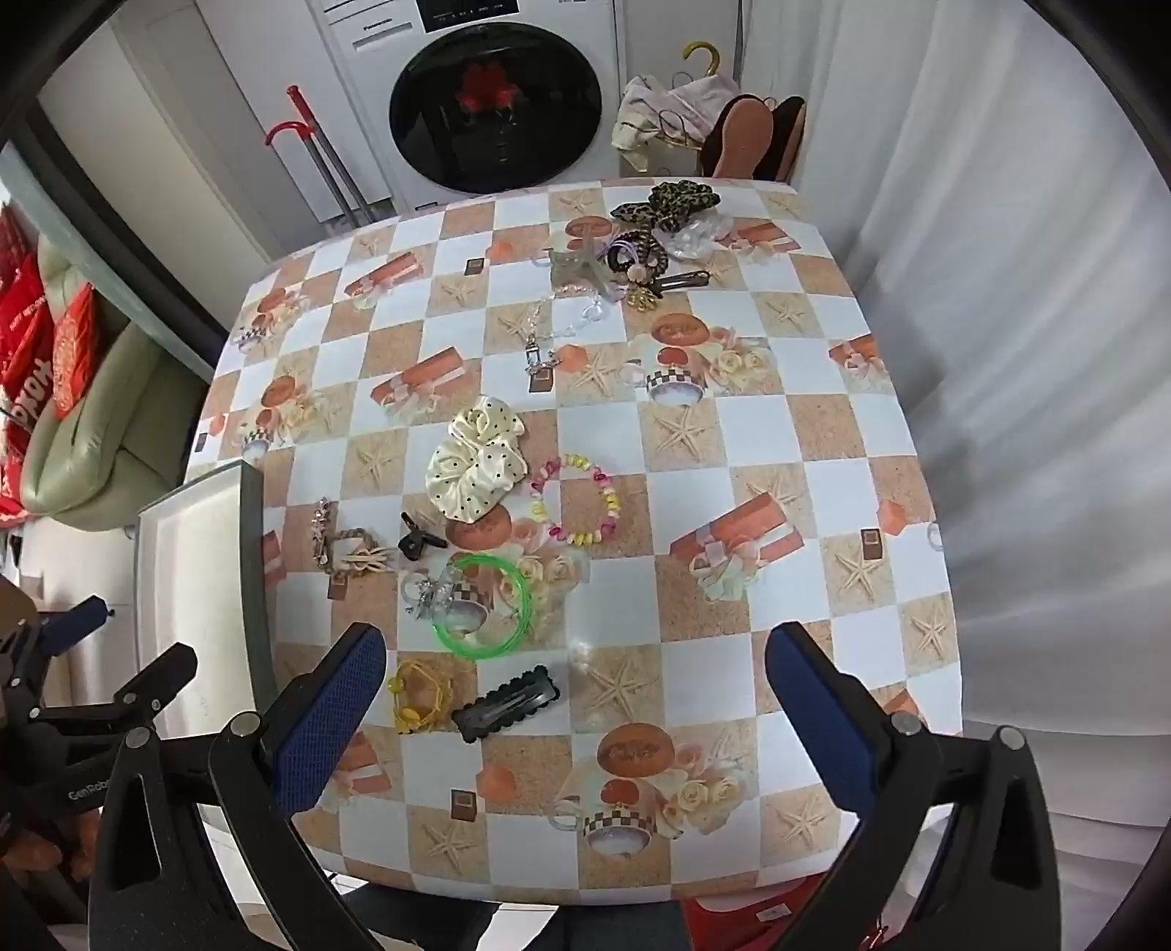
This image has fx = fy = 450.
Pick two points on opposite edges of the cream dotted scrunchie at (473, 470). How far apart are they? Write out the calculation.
Actual size ~ 9.4 cm
Opposite edges: (433, 502), (518, 418)
Size in pixels = sqrt((518 - 433)**2 + (502 - 418)**2) = 120 px
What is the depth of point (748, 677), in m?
0.289
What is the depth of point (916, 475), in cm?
32.0
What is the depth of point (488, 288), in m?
0.426
